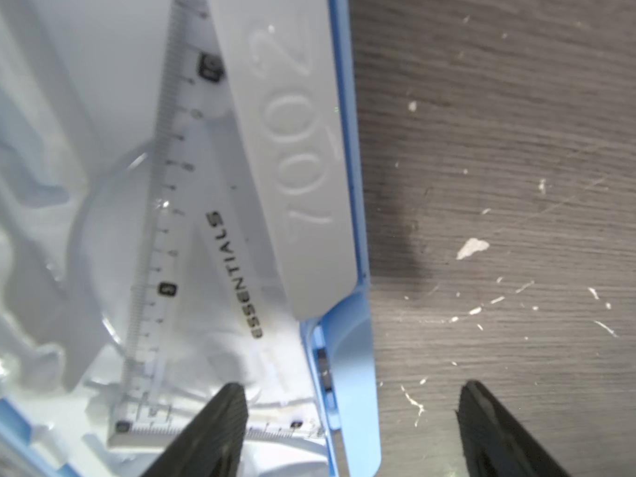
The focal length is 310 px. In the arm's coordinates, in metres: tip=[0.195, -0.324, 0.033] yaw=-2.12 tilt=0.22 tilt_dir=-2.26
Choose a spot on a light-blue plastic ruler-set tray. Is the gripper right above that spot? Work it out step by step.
Light-blue plastic ruler-set tray: at (44, 417)
Where the gripper would land: (343, 403)
Error right in the image: about -0.082 m
Error up in the image: about 0.006 m, ignoring height (the point only appears below the landing spot because of the viewpoint)
Image right, in the arm's axes = (cos(yaw), sin(yaw)) = (cos(-2.12), sin(-2.12)) = (-0.522, -0.853)
Image up, in the arm's axes = (-sin(yaw), cos(yaw)) = (0.853, -0.522)
Move = error right * image right + error up * image up = -0.082 * (-0.522, -0.853) + 0.006 * (0.853, -0.522) = (0.048, 0.067) m
Goal = tip + move = (0.195, -0.324) + (0.048, 0.067) = (0.243, -0.257) m
Distance to move = sqrt(0.048^2 + 0.067^2) = 0.082 m
Lined up (within 0.02 m)? 0.082 >= 0.02, so no
